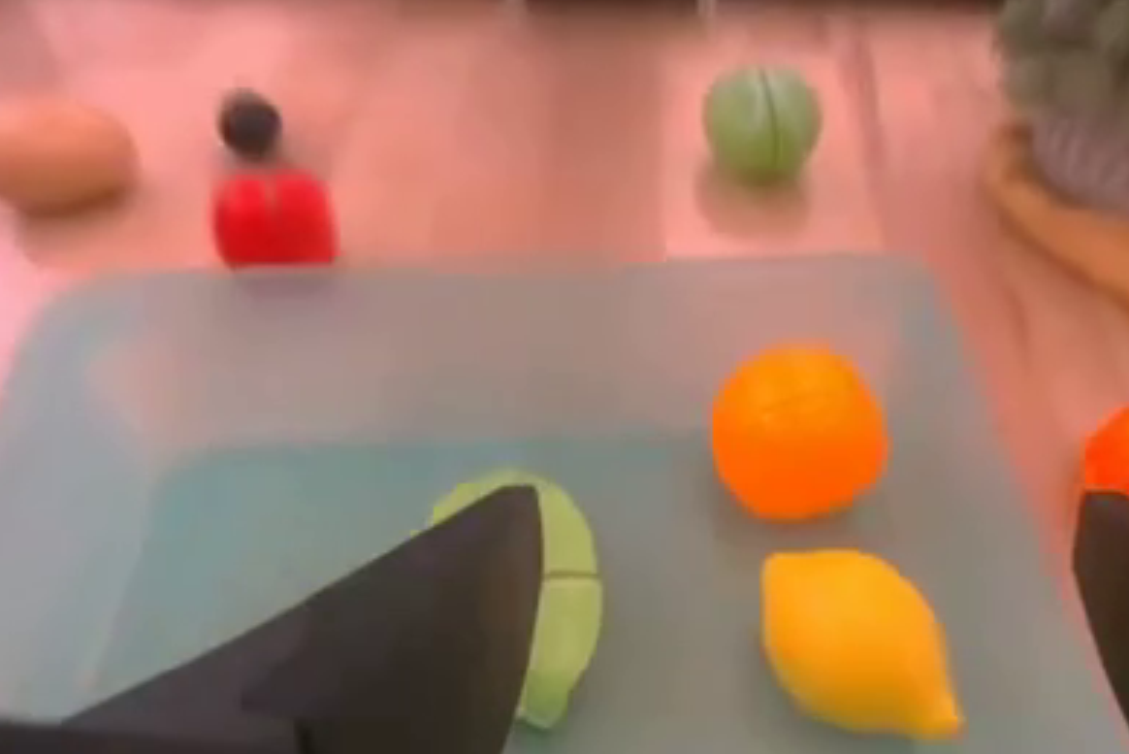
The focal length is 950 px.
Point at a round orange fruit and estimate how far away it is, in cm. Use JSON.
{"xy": [801, 432], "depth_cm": 27.5}
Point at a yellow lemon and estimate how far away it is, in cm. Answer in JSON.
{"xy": [851, 630], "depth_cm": 23.6}
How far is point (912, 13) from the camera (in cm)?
54.3
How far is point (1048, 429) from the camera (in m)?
0.341
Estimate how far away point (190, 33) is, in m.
0.470
